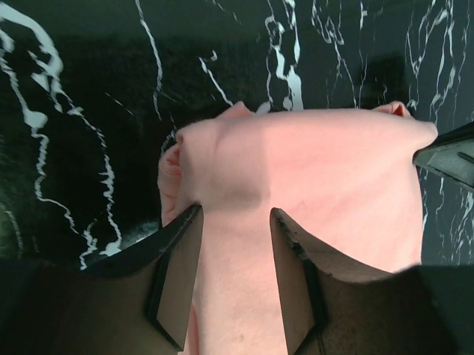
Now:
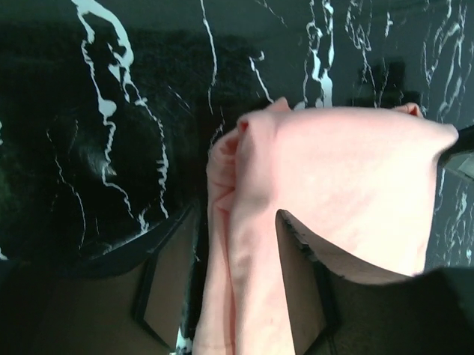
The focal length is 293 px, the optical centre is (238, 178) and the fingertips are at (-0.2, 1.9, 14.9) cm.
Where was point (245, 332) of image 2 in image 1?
[209, 350]
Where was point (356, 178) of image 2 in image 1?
[327, 183]
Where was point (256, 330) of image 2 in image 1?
[223, 346]
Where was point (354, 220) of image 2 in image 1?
[332, 226]
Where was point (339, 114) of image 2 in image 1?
[302, 119]
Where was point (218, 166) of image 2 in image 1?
[167, 177]
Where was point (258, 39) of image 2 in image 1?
[208, 37]
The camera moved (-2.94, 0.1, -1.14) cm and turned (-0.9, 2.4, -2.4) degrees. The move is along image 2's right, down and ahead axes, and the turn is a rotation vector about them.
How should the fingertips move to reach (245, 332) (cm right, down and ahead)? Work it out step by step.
Match in image 1: (209, 350)
Lens distortion: small
Without the rotation = (209, 350) rotated by (0.9, -2.4, 2.4) degrees = (190, 343)
Disparity in x = 190 − 245 = -55 px
Pixels from centre = 190 − 238 = -48 px
Depth = (focal length × move right − pixels from centre × move ahead) ÷ disparity = (293 × (-2.94) − (-48) × (-1.14)) ÷ (-55) = (-861.42 − 54.72) ÷ (-55) = -916.14 ÷ (-55) = 16.7 cm
Right of the camera = (x − centre x) × depth ÷ focal length = (245 − 238) × 16.7 ÷ 293 = 0.4 cm
Down from the camera = (y − centre y) × depth ÷ focal length = (332 − 178) × 16.7 ÷ 293 = 8.8 cm
From the fingertips = (right, down, depth) − fingertips = (0.4, 8.8, 16.7) − (-0.2, 1.9, 14.9) = (0.6, 6.9, 1.8) cm
Between the fingers? no
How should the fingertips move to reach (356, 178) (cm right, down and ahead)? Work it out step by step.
Match in image 1: (327, 183)
Lens distortion: small
Without the rotation = (327, 183) rotated by (0.9, -2.4, 2.4) degrees = (314, 182)
Disparity in x = 314 − 356 = -42 px
Pixels from centre = 314 − 238 = 76 px
Depth = (focal length × move right − pixels from centre × move ahead) ÷ disparity = (293 × (-2.94) − 76 × (-1.14)) ÷ (-42) = (-861.42 − (-86.64)) ÷ (-42) = -774.78 ÷ (-42) = 18.4 cm
Right of the camera = (x − centre x) × depth ÷ focal length = (356 − 238) × 18.4 ÷ 293 = 7.4 cm
Down from the camera = (y − centre y) × depth ÷ focal length = (178 − 178) × 18.4 ÷ 293 = 0.0 cm
From the fingertips = (right, down, depth) − fingertips = (7.4, 0.0, 18.4) − (-0.2, 1.9, 14.9) = (7.6, -1.9, 3.5) cm
Between the fingers? no
